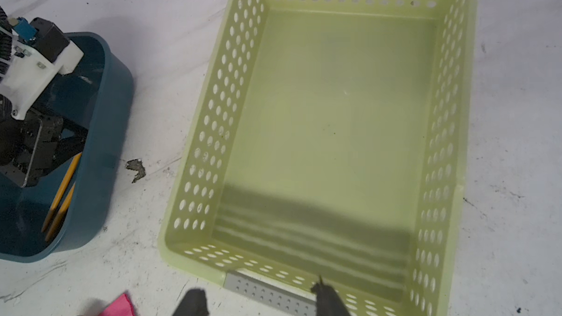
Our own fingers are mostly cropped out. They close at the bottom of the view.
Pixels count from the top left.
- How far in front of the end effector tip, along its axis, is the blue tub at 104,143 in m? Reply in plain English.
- Counting only the direction the gripper points, the blue tub at 104,143 is ahead of the jaw tips by 0.249 m.
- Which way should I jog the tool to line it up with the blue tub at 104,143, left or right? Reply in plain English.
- Relative to the gripper, the blue tub at 104,143 is on the left.
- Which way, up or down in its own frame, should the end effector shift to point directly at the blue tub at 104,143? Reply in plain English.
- In gripper coordinates, the vertical direction toward the blue tub at 104,143 is down.
